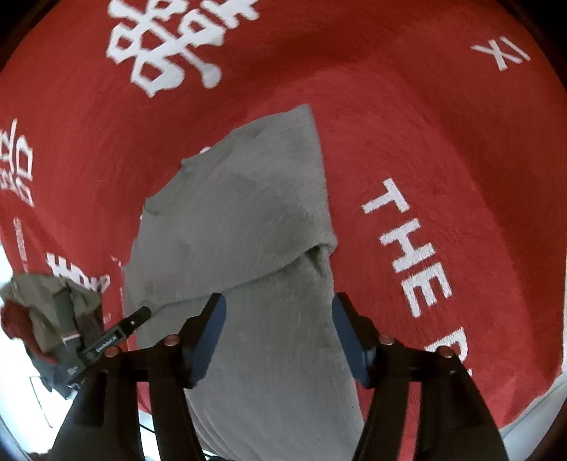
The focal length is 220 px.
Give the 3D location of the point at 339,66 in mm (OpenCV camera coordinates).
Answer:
(75, -214, 195)

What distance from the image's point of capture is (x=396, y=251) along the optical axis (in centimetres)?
14.6

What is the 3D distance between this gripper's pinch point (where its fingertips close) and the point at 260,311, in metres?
0.07

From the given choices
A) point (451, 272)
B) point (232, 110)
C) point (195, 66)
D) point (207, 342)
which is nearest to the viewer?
point (207, 342)

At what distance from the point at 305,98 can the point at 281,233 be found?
0.17m

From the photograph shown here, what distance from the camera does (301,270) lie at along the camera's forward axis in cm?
16.7

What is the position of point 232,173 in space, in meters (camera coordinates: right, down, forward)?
(-0.046, -0.068, 0.210)

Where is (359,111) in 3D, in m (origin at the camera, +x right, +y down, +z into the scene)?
(0.083, -0.131, 0.181)

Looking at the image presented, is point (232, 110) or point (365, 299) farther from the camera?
point (232, 110)

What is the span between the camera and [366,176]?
168 mm

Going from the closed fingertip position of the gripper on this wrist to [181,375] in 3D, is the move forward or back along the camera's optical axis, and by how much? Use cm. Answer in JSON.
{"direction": "back", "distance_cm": 6.4}

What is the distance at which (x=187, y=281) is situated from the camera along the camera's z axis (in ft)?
0.78

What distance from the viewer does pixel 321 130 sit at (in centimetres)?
19.8

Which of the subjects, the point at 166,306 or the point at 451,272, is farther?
the point at 166,306

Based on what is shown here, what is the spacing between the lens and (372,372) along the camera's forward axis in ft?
0.22

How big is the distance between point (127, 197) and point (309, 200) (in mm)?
340

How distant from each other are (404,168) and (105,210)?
0.47 m

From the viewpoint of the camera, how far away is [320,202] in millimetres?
159

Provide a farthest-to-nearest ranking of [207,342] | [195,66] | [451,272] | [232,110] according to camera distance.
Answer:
[232,110]
[195,66]
[451,272]
[207,342]

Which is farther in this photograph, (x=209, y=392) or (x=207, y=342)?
(x=209, y=392)

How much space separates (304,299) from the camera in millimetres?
165

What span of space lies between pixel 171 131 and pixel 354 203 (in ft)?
0.83

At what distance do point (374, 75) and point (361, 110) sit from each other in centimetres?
5.5

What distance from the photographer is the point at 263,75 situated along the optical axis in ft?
0.69

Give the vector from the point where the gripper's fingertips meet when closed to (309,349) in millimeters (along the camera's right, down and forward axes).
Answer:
(24, 50, 29)

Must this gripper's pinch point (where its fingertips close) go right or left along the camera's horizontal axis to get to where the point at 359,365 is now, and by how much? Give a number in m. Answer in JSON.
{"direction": "right", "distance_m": 0.031}

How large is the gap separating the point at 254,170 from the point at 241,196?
0.03 meters
